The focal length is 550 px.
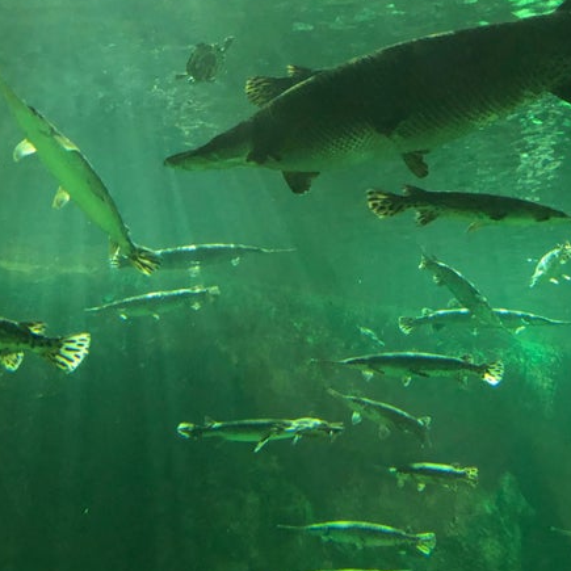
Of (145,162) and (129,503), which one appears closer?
(129,503)

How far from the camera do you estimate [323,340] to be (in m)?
16.9

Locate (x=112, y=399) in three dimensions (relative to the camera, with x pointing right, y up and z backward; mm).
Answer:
(-4237, -2806, -13530)

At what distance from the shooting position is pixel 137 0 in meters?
15.5

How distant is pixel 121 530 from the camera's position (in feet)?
36.5

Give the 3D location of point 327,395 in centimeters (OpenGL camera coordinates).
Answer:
(114, -298, -1464)

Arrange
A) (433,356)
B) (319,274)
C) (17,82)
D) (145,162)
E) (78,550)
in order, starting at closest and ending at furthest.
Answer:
(433,356), (78,550), (17,82), (145,162), (319,274)

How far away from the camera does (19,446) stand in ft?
40.3

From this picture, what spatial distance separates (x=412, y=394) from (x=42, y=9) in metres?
15.8

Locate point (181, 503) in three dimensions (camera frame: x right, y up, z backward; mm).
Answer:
(-2205, -4660, -11708)

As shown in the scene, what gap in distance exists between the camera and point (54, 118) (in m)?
24.9

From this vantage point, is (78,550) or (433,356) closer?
(433,356)

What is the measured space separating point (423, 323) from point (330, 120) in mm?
10013

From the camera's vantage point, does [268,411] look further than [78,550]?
Yes

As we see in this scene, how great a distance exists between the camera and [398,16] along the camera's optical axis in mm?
14233

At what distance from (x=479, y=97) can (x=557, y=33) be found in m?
0.32

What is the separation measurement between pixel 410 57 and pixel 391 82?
109 mm

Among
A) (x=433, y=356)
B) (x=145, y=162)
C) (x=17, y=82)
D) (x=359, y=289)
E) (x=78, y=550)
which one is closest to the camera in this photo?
(x=433, y=356)

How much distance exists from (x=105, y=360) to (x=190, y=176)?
18.4 meters

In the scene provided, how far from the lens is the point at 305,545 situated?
453 inches

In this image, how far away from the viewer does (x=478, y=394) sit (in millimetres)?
16877

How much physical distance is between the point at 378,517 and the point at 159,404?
596 cm

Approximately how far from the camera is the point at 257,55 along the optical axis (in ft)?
56.5
